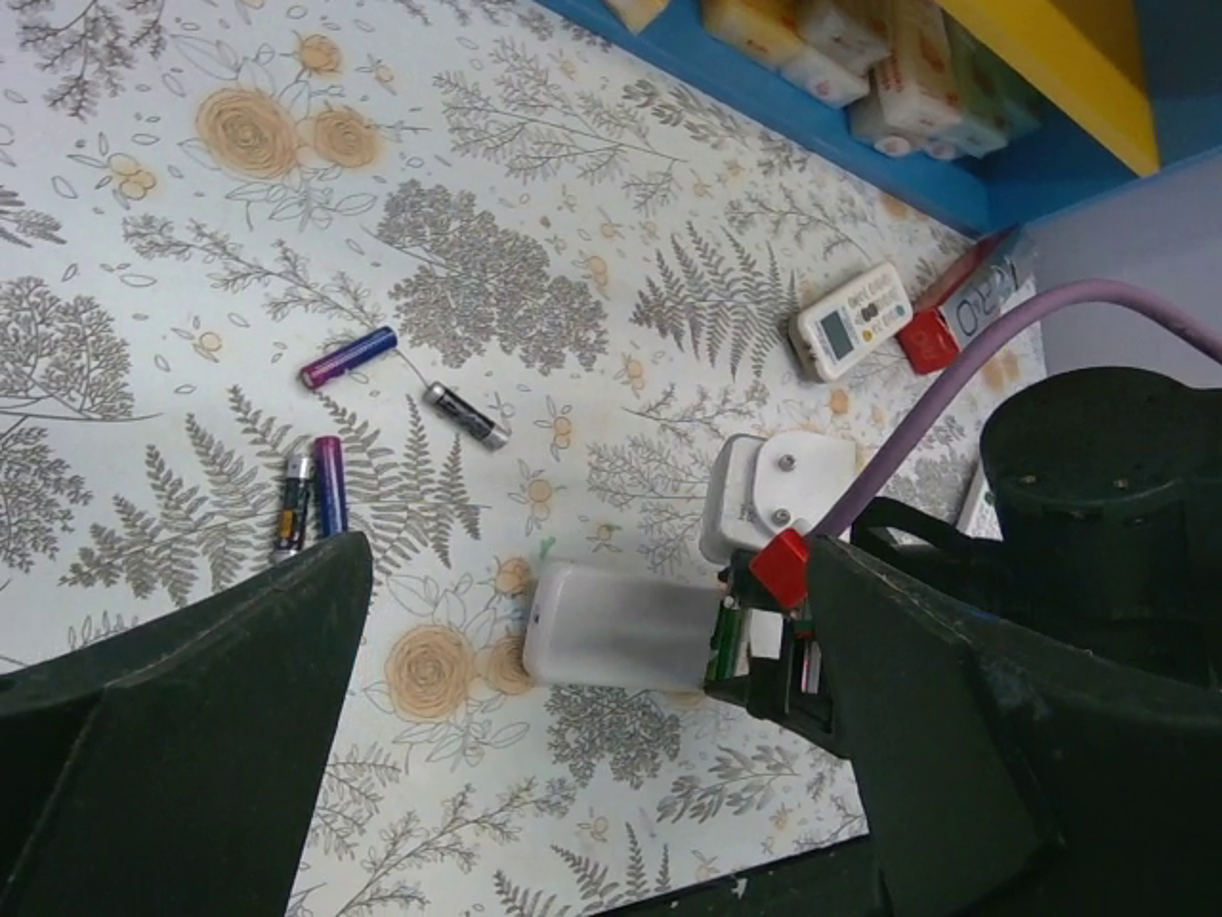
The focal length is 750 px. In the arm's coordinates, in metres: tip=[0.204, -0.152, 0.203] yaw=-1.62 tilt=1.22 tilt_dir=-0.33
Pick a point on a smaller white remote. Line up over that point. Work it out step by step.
Smaller white remote: pixel (848, 321)
Where the gripper would land: (300, 601)
Offset right in the picture ≈ 0.325 m
Offset up in the picture ≈ 0.199 m
Picture right, in the arm's axes = (cos(yaw), sin(yaw)) = (cos(-1.62), sin(-1.62)) = (-0.049, -0.999)
Picture up, in the arm's axes = (-sin(yaw), cos(yaw)) = (0.999, -0.049)
Move = offset right × picture right + offset up × picture up = 0.325 × (-0.049, -0.999) + 0.199 × (0.999, -0.049) = (0.183, -0.334) m
Target = tip + move = (0.204, -0.152) + (0.183, -0.334) = (0.387, -0.486) m
Distance to move = √(0.183² + (-0.334)²) = 0.381 m
Lined up to begin with (within 0.02 m)? 0.381 ≥ 0.02, so no
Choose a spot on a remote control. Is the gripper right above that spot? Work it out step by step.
Remote control: pixel (621, 627)
Where the gripper would land: (300, 601)
Offset right in the picture ≈ 0.143 m
Offset up in the picture ≈ -0.006 m
Picture right, in the arm's axes = (cos(yaw), sin(yaw)) = (cos(-1.62), sin(-1.62)) = (-0.049, -0.999)
Picture up, in the arm's axes = (-sin(yaw), cos(yaw)) = (0.999, -0.049)
Move = offset right × picture right + offset up × picture up = 0.143 × (-0.049, -0.999) + (-0.006) × (0.999, -0.049) = (-0.013, -0.143) m
Target = tip + move = (0.204, -0.152) + (-0.013, -0.143) = (0.191, -0.295) m
Distance to move = √((-0.013)² + (-0.143)²) = 0.144 m
Lined up (within 0.02 m)? 0.144 ≥ 0.02, so no
